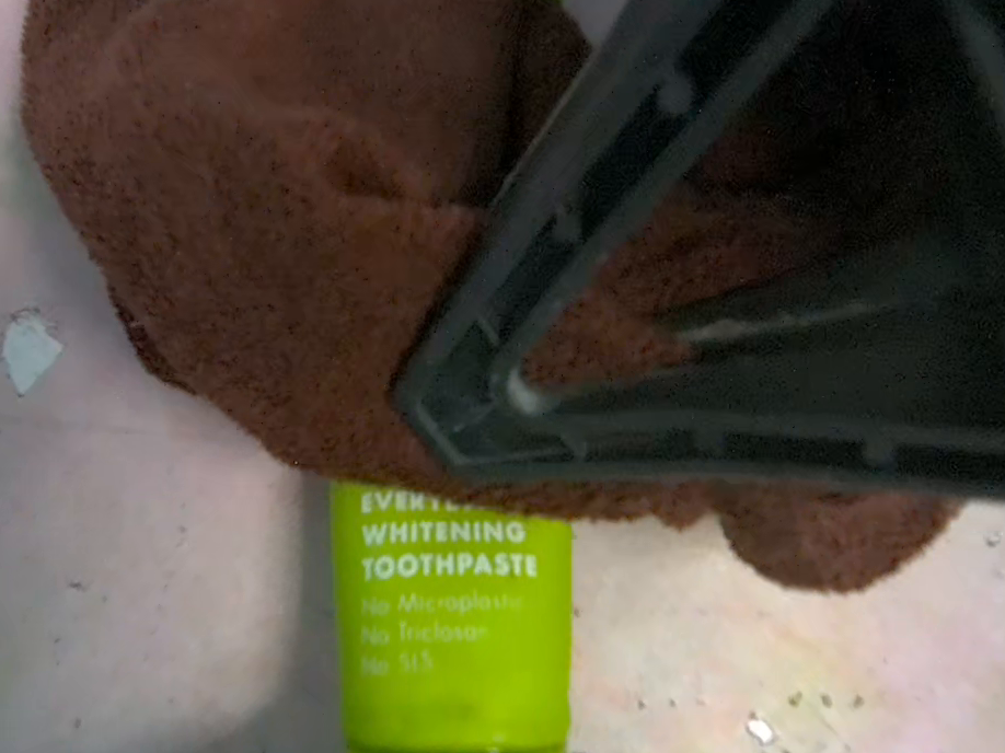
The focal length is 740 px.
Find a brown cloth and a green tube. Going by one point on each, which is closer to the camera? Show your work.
Brown cloth: pixel (298, 49), depth ≈ 11.7 cm
Green tube: pixel (451, 578), depth ≈ 8.5 cm
Compare the depths: 8.5 < 11.7
Closer to the camera: green tube
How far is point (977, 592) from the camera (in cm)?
11.6
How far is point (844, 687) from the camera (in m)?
0.11
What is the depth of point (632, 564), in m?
0.11
